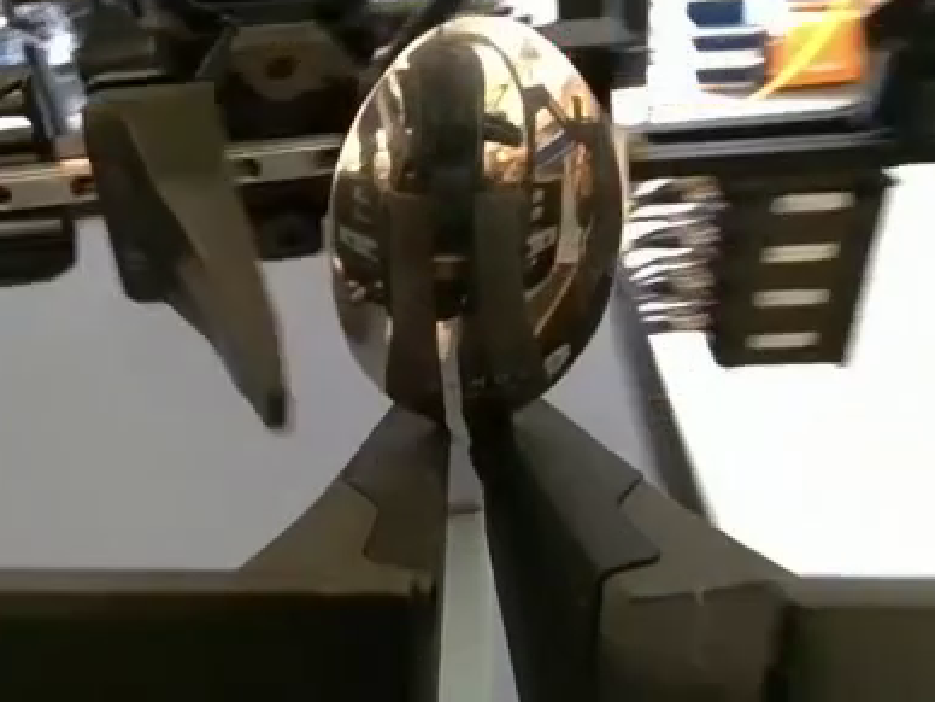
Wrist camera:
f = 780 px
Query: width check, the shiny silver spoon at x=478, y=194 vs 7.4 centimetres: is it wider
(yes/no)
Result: no
